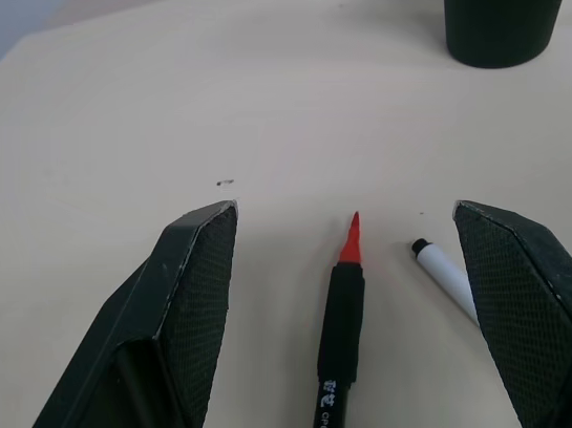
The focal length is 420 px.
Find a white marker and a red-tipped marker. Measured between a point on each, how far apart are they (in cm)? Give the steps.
White marker: at (445, 276), depth ~ 15.6 cm
Red-tipped marker: at (340, 317), depth ~ 15.0 cm
Offset in the image plane ~ 4.2 cm
Depth offset = 15.6 - 15.0 = 0.6 cm
Distance = sqrt(offset in the image plane**2 + depth offset**2) = sqrt(4.2**2 + 0.6**2) = 4.2 cm
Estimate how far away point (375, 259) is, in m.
0.172
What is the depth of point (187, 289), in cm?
6.9
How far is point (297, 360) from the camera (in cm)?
15.0
